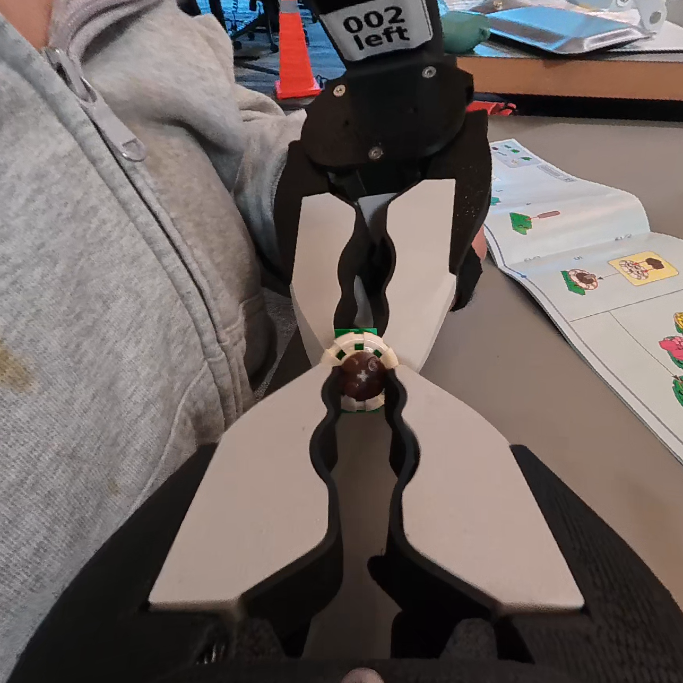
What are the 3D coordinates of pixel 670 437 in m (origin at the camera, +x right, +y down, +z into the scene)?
(0.154, 0.045, 0.186)

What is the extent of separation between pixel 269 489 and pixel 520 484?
0.05 m

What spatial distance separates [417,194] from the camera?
178 mm

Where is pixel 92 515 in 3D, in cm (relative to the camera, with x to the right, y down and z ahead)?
(-6.2, 4.4, 10.5)

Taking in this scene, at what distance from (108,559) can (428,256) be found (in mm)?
139

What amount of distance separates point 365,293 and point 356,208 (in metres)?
0.05

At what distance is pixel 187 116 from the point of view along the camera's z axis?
0.645ft

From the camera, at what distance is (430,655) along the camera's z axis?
0.13 meters

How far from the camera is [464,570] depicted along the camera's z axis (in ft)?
0.20

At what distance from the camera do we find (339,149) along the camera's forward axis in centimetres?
19.5

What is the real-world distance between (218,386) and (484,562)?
0.405 ft

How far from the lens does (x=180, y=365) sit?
0.469 feet

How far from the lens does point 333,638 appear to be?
0.455 ft

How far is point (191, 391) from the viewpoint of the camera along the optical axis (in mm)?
147

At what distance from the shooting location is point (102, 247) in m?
0.13

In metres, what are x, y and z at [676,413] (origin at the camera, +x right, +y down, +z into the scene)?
(0.164, 0.035, 0.196)
